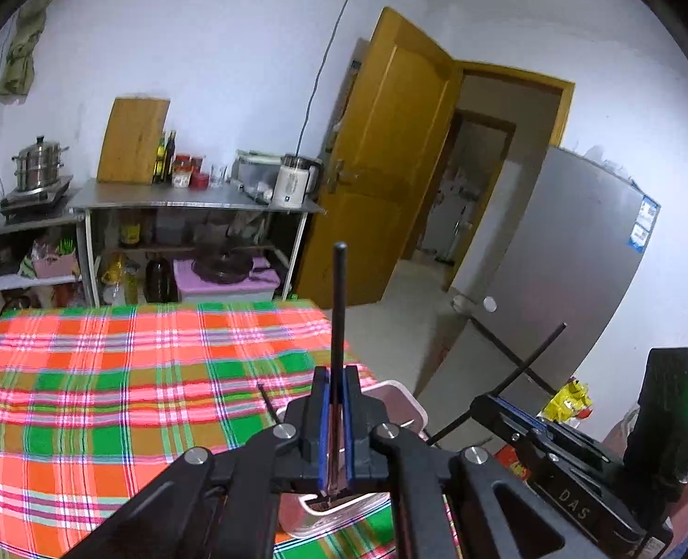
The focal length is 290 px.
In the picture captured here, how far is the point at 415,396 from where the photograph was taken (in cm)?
144.7

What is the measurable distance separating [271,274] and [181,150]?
0.835m

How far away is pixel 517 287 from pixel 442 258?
3.072m

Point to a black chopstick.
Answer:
(339, 306)

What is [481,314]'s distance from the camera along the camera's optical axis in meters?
1.032

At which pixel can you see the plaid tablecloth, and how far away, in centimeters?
[128,381], 29.8 centimeters

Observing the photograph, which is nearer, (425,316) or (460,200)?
(425,316)

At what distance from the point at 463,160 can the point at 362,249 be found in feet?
7.866

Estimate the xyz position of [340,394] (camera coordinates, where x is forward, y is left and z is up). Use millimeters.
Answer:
(107, 1, -45)

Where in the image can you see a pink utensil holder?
(400, 399)

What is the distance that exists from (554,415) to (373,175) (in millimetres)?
1541

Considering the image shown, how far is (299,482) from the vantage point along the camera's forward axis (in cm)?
6.1

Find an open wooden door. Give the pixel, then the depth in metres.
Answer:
(384, 167), 1.583 metres

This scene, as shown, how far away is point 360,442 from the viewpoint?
0.241 ft

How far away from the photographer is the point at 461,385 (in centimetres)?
108.5

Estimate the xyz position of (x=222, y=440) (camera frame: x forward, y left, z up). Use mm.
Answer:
(291, 150, -199)

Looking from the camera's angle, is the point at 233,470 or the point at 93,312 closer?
the point at 233,470

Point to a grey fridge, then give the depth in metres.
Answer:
[570,269], 0.748 metres

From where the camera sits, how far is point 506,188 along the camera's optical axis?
2.384 metres

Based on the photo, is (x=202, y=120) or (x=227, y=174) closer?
(x=202, y=120)

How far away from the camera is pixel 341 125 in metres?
1.301

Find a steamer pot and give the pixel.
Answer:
[37, 165]

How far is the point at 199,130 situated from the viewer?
119.6cm
